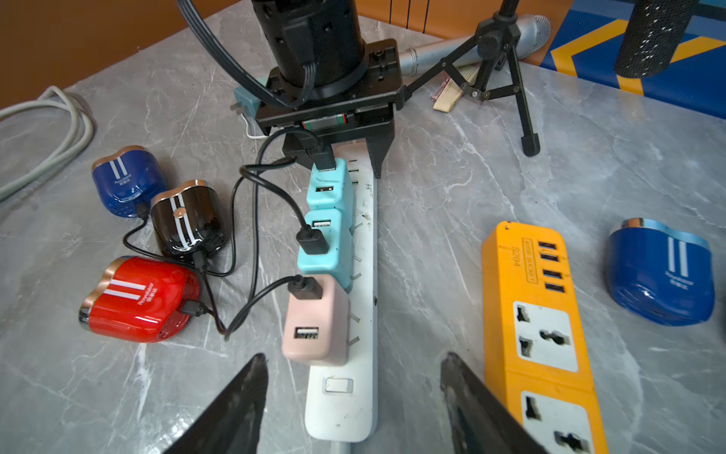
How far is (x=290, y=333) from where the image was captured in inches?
5.09

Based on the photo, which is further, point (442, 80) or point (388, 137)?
point (442, 80)

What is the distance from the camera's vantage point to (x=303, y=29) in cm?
13.0

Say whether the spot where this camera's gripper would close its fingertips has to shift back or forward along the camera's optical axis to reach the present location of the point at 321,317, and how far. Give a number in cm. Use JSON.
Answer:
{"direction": "forward", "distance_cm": 3.6}

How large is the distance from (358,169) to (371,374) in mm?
162

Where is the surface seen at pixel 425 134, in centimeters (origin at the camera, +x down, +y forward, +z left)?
(-9.8, 30.4, -8.4)

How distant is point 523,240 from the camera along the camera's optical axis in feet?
0.638

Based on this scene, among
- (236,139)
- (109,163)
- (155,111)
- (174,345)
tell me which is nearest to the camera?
(174,345)

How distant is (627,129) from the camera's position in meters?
0.294

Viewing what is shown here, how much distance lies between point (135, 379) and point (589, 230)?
38.9 cm

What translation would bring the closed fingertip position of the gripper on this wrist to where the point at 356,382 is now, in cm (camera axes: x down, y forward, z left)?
(3.8, 5.5, 0.0)

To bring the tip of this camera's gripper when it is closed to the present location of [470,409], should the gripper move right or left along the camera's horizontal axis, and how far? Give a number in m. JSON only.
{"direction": "right", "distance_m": 0.033}

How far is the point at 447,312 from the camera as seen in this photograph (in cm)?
19.9

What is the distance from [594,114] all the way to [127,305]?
1.644 feet

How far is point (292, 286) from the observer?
0.132m

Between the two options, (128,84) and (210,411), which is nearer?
(210,411)

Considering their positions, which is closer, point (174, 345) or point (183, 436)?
point (183, 436)

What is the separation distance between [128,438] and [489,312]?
10.20 inches

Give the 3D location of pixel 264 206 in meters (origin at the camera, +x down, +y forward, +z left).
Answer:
(-0.015, 0.260, 0.092)

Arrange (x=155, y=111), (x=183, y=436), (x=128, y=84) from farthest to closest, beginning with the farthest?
1. (x=128, y=84)
2. (x=155, y=111)
3. (x=183, y=436)

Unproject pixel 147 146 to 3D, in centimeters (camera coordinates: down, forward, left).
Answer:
(-8.8, 31.5, 25.7)

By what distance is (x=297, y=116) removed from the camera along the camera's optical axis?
171 mm

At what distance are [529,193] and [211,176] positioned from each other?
33.8 cm

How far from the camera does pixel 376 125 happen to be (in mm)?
175

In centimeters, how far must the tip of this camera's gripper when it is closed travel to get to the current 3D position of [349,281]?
7.7

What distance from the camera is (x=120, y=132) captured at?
0.332 metres

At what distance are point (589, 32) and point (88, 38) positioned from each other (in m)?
0.751
